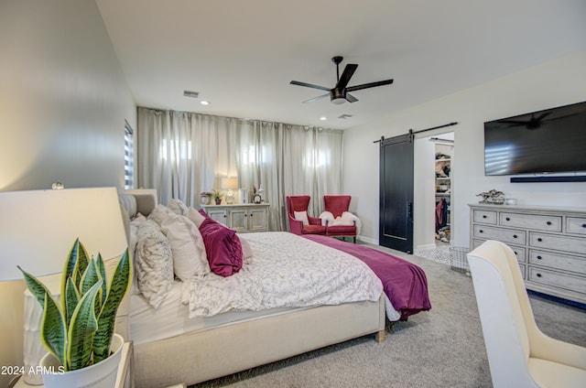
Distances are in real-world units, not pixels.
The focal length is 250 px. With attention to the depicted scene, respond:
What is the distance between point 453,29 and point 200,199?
4644 millimetres

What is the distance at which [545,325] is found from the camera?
91.0 inches

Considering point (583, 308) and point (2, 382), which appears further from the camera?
point (583, 308)

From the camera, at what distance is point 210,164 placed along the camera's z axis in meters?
5.17

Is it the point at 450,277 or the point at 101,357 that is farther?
the point at 450,277

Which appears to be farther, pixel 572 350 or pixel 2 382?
pixel 572 350

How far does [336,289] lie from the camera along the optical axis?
1.88 meters

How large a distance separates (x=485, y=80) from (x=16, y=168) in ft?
15.7

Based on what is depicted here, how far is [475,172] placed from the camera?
3764 mm

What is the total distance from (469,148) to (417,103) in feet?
3.96

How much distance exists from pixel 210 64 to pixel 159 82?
0.99 m

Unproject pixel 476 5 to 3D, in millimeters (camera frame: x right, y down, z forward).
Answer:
(1485, -1522, 2061)

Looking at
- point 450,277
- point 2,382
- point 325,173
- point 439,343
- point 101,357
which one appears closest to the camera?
point 101,357

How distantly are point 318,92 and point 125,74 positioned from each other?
263 cm

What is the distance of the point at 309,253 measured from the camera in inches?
88.9

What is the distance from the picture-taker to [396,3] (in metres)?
2.04

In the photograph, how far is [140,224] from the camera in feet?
6.50

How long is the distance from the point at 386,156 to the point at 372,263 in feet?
11.7

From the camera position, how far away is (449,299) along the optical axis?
2.83 m

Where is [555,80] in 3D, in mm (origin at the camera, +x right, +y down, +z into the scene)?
(3071, -1324, 2982)

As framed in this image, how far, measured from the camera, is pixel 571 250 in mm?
2582

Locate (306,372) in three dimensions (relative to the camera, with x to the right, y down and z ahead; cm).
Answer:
(9, 121, 172)

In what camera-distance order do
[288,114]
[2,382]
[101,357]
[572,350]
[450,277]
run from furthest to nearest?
[288,114] → [450,277] → [572,350] → [2,382] → [101,357]
